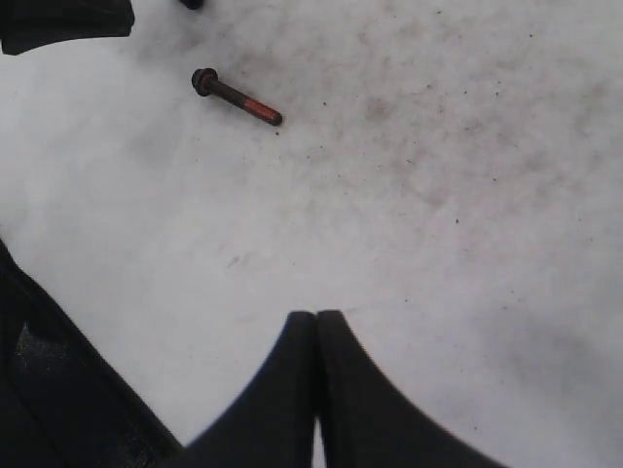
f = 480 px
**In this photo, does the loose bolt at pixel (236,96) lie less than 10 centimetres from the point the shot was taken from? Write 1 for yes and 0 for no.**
0

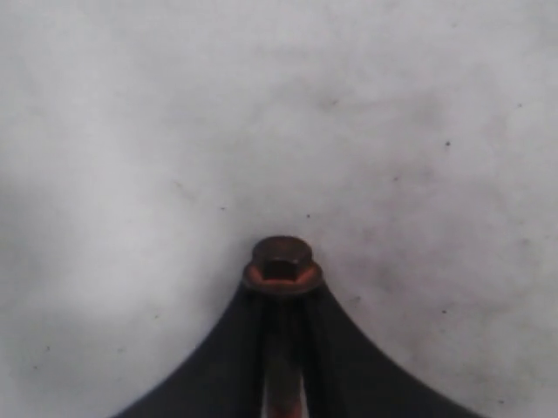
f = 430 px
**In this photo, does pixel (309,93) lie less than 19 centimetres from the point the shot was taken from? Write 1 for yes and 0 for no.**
1

